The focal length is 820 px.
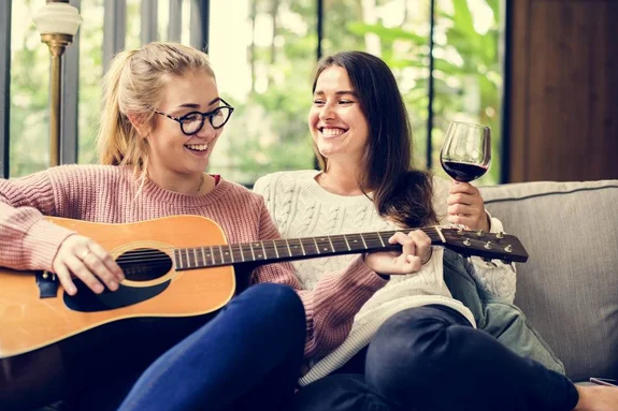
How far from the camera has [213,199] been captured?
194cm

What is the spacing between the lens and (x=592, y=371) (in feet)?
6.85

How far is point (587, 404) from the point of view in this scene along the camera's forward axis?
1720 mm

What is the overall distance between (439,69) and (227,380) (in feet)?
14.2

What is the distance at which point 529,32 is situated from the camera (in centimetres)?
486

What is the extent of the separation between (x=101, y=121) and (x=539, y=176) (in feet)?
11.1

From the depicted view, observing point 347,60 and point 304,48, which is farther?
point 304,48

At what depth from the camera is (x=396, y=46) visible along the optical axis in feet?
21.5

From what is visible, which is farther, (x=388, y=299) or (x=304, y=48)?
(x=304, y=48)

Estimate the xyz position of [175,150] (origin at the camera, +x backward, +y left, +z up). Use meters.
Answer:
(-1.87, 0.31, 0.13)

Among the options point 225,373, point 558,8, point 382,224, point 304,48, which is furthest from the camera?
point 304,48

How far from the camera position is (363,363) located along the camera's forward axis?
6.10 ft

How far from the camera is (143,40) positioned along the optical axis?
3472mm

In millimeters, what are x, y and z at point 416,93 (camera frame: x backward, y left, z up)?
(-5713, -753, 783)

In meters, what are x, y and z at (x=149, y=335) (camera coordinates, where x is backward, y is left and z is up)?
(-1.56, 0.30, -0.25)

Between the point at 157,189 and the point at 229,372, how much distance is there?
2.07 ft

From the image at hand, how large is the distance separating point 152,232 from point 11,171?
3.81 feet

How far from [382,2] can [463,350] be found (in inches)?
198

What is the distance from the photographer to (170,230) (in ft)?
5.70

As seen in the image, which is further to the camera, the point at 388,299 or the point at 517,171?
the point at 517,171

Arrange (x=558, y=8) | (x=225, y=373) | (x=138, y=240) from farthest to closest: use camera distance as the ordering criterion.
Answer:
(x=558, y=8), (x=138, y=240), (x=225, y=373)

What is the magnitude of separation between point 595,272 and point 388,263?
73 cm

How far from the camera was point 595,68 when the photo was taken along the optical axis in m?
4.86
